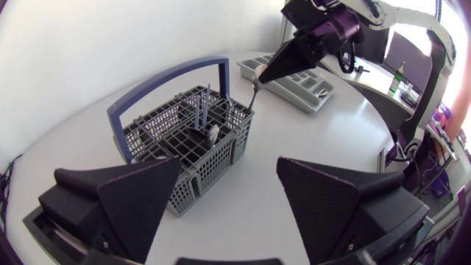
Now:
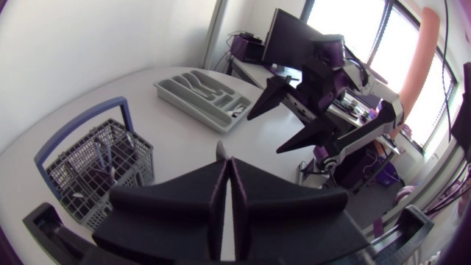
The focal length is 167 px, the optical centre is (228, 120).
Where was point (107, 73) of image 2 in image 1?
[183, 53]
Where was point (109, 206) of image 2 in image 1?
[198, 176]
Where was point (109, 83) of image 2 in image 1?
hidden
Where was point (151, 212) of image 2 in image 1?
on the gripper
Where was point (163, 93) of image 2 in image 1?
[248, 71]
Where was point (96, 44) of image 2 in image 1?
[171, 24]
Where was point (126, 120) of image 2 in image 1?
[224, 83]
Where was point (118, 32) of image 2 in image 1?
[193, 14]
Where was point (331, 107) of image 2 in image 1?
[401, 101]
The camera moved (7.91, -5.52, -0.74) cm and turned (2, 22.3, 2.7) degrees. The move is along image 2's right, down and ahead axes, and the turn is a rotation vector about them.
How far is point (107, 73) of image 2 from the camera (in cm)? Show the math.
In image 1: (183, 53)
Lens distortion: too large to triangulate
Depth by eye ~ 61.6 cm
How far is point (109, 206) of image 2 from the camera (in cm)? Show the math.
In image 1: (198, 176)
Lens distortion: too large to triangulate
Depth by eye ~ 20.9 cm
